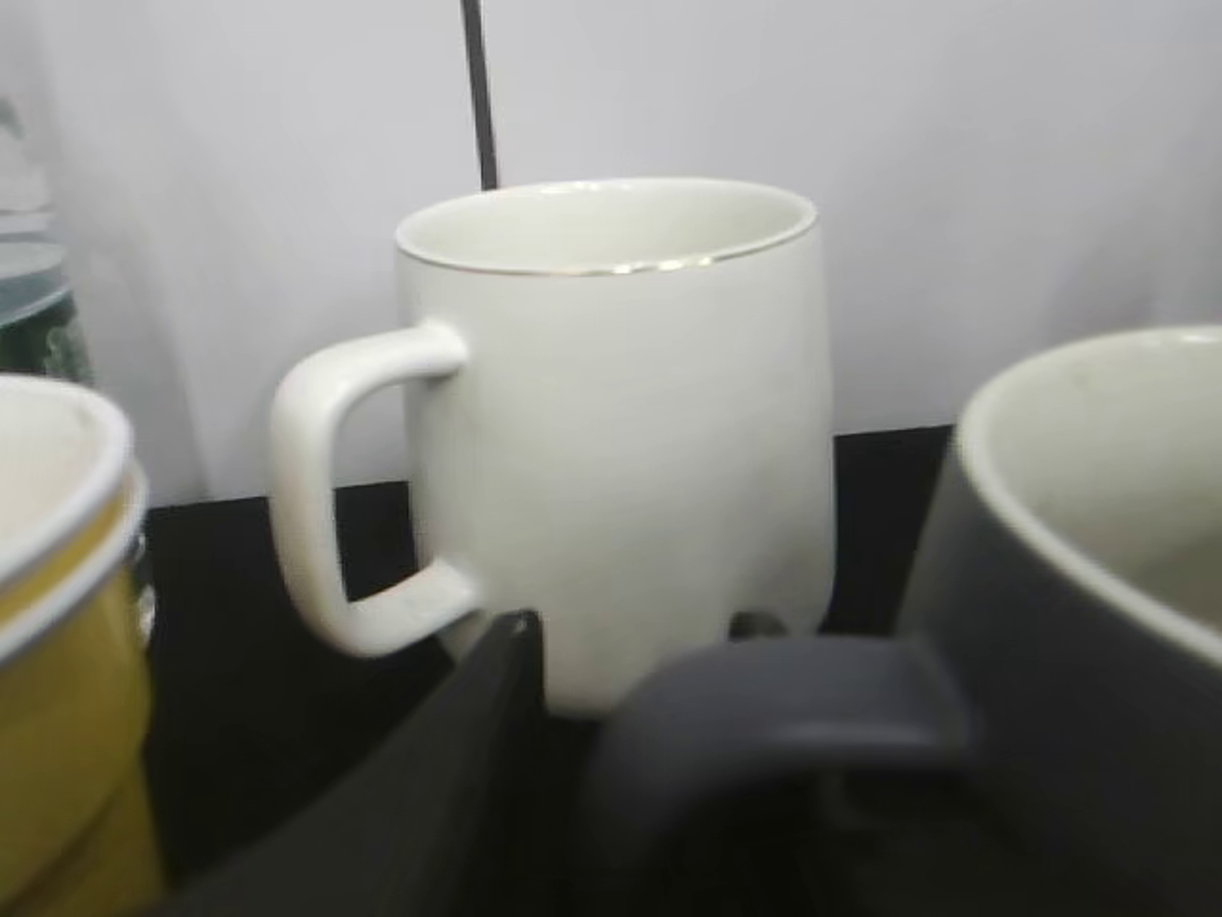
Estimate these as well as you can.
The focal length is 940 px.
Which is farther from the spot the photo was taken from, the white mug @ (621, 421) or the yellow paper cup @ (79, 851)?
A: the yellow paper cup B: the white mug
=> B
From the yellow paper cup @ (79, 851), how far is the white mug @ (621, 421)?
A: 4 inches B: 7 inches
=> A
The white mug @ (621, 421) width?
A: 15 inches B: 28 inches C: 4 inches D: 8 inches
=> C
